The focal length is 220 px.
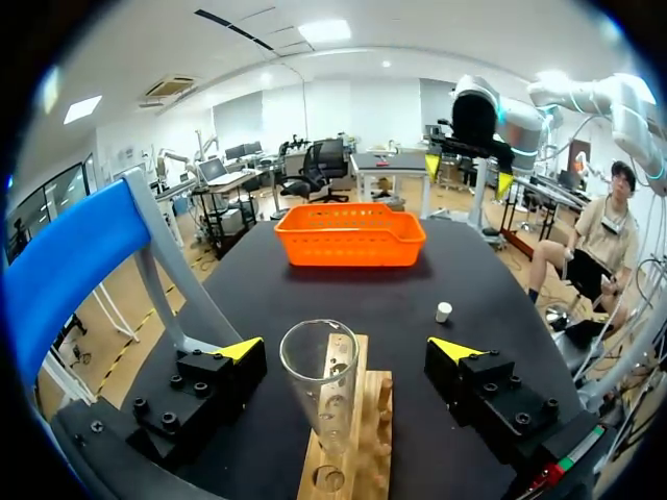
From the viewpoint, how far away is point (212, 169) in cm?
177.4

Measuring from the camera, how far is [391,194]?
274.6 cm

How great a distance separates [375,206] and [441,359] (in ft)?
1.51

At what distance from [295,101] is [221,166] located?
3.50 m

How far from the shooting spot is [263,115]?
4328 mm

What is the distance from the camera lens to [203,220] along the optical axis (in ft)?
8.20

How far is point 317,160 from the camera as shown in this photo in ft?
7.93

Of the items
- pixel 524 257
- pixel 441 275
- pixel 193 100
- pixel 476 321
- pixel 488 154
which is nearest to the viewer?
pixel 488 154

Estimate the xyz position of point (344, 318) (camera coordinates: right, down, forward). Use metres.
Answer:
(0.001, 0.090, 0.334)

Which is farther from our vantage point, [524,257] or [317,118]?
[317,118]

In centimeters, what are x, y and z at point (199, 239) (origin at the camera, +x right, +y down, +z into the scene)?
(-190.9, -28.2, 246.9)

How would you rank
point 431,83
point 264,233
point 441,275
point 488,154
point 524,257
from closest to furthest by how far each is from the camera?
point 488,154 < point 441,275 < point 264,233 < point 524,257 < point 431,83

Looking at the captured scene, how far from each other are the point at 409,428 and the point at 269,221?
26.59 inches

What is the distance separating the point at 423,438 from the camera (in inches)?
6.62

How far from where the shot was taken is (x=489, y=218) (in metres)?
2.64

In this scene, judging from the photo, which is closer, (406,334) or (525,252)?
(406,334)

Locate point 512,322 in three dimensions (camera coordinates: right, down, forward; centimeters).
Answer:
(28.5, 10.5, 28.5)

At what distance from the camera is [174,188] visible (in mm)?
2405

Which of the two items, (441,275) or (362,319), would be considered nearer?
(362,319)

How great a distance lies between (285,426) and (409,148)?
514.5 cm

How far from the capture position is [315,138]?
452.9cm

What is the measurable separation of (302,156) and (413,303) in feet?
11.87

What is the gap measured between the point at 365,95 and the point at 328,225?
4.91 meters
